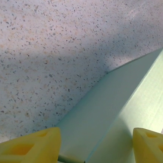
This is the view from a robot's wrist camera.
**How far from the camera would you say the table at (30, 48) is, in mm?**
176

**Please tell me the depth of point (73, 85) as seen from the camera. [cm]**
19.5

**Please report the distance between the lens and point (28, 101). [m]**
0.162

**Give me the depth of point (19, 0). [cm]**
18.2

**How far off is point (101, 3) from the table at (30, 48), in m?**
0.167

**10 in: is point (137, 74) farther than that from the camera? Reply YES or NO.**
NO

